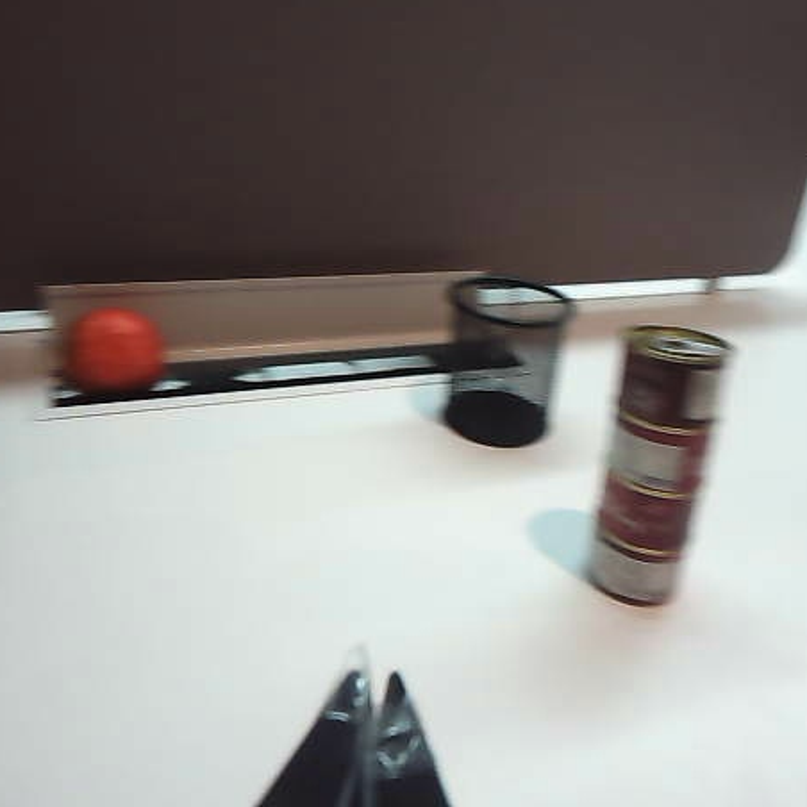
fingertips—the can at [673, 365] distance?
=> about 31.4 centimetres
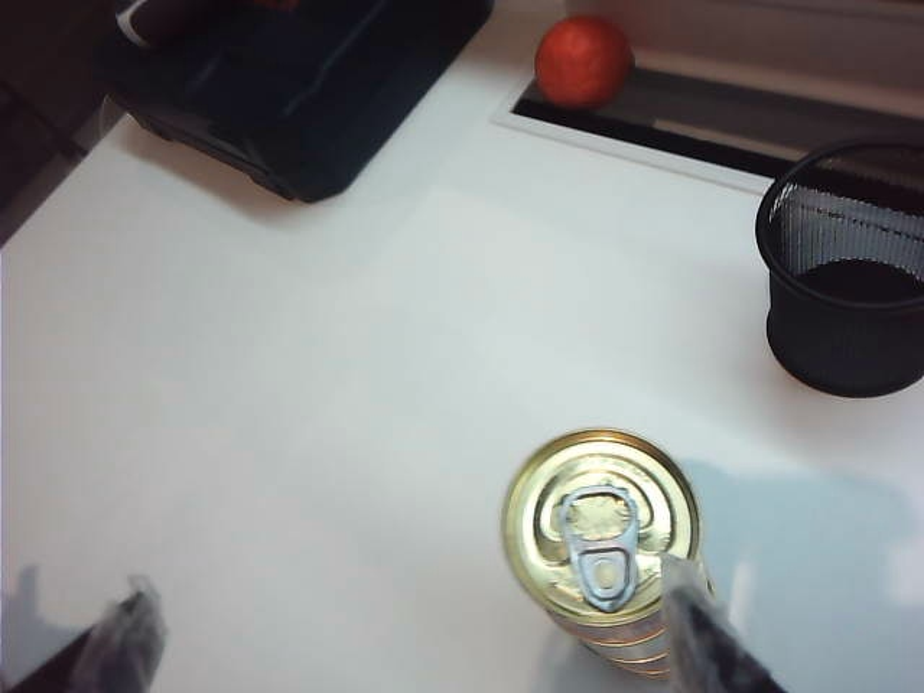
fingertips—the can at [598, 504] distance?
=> about 10.3 centimetres
